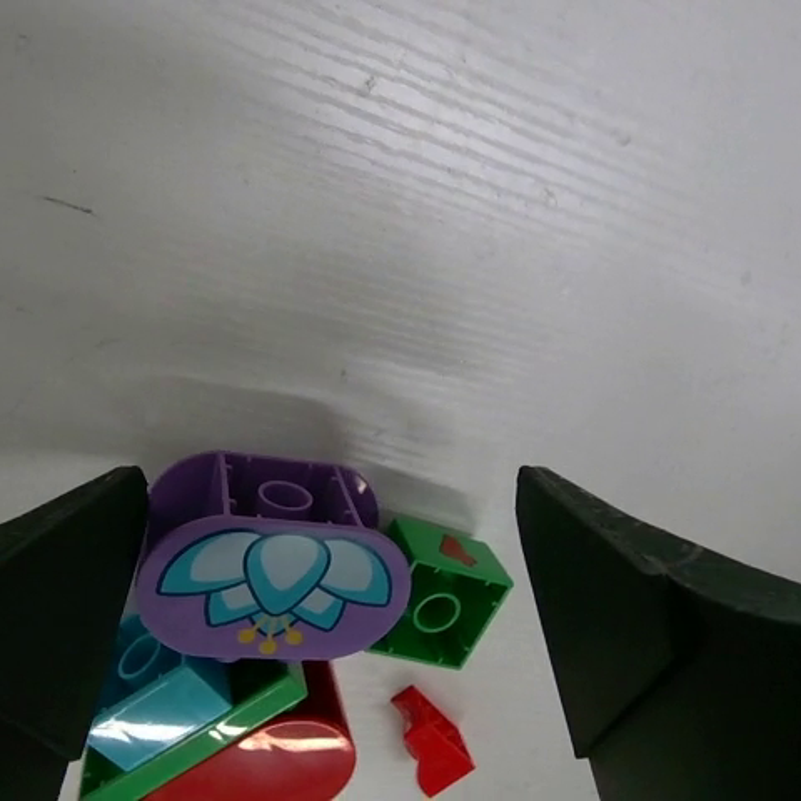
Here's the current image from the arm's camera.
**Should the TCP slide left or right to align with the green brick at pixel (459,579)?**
right

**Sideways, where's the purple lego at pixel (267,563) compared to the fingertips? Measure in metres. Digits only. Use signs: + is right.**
-0.013

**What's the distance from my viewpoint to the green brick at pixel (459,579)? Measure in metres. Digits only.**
0.176

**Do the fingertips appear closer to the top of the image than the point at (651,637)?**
yes

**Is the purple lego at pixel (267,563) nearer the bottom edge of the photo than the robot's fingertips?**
yes

